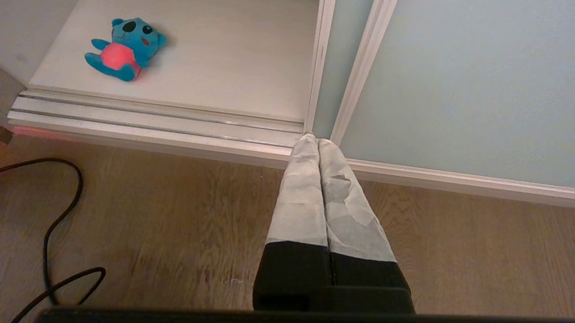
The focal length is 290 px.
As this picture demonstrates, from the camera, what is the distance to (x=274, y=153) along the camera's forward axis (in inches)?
27.63

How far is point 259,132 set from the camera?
0.719m

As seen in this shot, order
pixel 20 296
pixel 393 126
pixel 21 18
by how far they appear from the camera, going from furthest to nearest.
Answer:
pixel 21 18 > pixel 20 296 > pixel 393 126

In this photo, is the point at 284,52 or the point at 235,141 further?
the point at 284,52

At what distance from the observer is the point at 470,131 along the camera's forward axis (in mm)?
529

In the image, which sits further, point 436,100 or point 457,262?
point 457,262

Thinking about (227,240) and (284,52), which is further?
(284,52)

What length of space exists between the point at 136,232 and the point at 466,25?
74.8cm

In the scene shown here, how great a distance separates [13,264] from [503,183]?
116.9cm

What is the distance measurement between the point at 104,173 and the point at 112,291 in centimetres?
29.1

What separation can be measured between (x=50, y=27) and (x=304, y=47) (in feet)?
2.285

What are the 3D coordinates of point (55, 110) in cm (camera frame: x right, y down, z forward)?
(-59.3, -13.3, 72.3)

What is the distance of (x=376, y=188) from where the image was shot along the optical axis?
0.754 meters

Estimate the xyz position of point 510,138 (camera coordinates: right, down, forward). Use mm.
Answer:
(417, -46, 539)

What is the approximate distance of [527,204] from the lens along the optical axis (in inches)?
30.40

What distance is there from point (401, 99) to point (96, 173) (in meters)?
0.744

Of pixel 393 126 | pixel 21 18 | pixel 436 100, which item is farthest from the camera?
pixel 21 18

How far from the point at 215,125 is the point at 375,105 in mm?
407

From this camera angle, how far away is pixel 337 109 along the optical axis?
57.2 cm

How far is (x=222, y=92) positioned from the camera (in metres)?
0.749

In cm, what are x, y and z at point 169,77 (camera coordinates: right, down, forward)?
(-31.8, -22.5, 75.8)

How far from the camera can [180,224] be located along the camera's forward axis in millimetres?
697

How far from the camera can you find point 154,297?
24.99 inches
